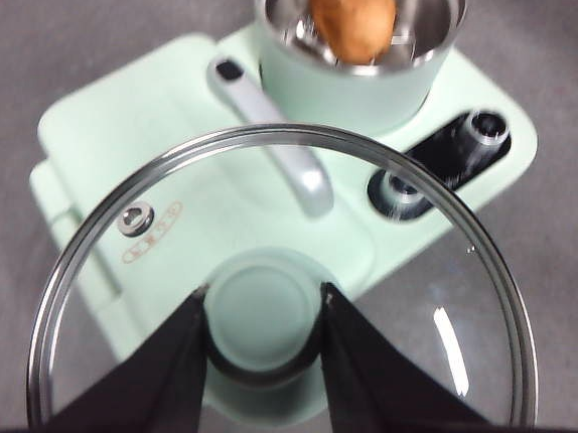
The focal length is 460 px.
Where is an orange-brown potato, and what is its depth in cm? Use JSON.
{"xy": [352, 7], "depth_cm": 34.1}
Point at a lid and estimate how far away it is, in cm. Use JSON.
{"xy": [223, 215], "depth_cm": 32.4}
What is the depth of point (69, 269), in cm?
15.6
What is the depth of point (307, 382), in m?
0.11
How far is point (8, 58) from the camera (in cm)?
51.1
